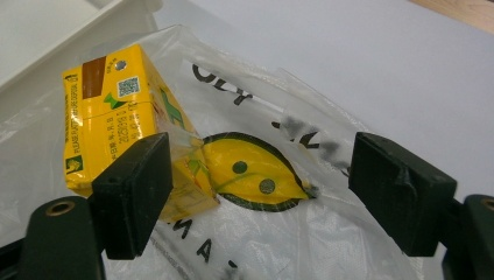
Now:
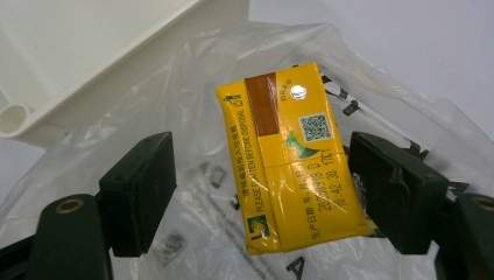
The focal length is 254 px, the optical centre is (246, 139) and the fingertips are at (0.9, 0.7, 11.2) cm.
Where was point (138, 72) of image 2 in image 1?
[40, 87]
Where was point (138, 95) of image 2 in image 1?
[40, 105]
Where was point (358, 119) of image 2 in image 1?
[248, 107]
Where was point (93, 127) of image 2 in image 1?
out of view
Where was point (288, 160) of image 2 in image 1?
[103, 112]
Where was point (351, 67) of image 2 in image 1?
[210, 57]
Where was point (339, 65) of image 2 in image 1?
[203, 58]
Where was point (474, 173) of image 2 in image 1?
[338, 135]
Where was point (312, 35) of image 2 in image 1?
[167, 35]
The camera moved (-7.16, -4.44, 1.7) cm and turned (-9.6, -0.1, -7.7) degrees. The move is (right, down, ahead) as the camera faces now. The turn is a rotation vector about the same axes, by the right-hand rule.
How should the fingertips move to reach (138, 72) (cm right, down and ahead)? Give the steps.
In image 1: (40, 87)
Lens distortion: small
With the camera's turn undone = (40, 87) rotated by (9.6, 0.1, 7.7) degrees = (41, 11)
Shift in x = 41 - 138 = -97 px
Pixels from centre = 41 - 246 = -205 px
Depth = (focal length * move right - pixels from centre * move ahead) / shift = (254 * (-7.16) - (-205) * 1.7) / (-97) = (-1818.64 - (-348.5)) / (-97) = -1470.14 / (-97) = 15.2 cm
Right of the camera = (x - centre x) * depth / focal length = (138 - 246) * 15.2 / 254 = -6.5 cm
Down from the camera = (y - centre y) * depth / focal length = (72 - 139) * 15.2 / 254 = -4.0 cm
Offset = (right, down, depth) - fingertips = (-6.5, -4.0, 15.2) - (0.9, 0.7, 11.2) = (-7.4, -4.7, 4.0) cm
Would the fingertips close on that exact spot? no
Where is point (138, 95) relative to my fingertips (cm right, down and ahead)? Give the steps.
In image 1: (40, 105)
Lens distortion: small
With the camera's turn undone = (40, 105) rotated by (9.6, 0.1, 7.7) degrees = (41, 31)
Shift in x = 41 - 138 = -97 px
Pixels from centre = 41 - 246 = -205 px
Depth = (focal length * move right - pixels from centre * move ahead) / shift = (254 * (-7.16) - (-205) * 1.7) / (-97) = (-1818.64 - (-348.5)) / (-97) = -1470.14 / (-97) = 15.2 cm
Right of the camera = (x - centre x) * depth / focal length = (138 - 246) * 15.2 / 254 = -6.5 cm
Down from the camera = (y - centre y) * depth / focal length = (95 - 139) * 15.2 / 254 = -2.6 cm
Offset = (right, down, depth) - fingertips = (-6.5, -2.6, 15.2) - (0.9, 0.7, 11.2) = (-7.4, -3.3, 4.0) cm
Would the fingertips close on that exact spot? no
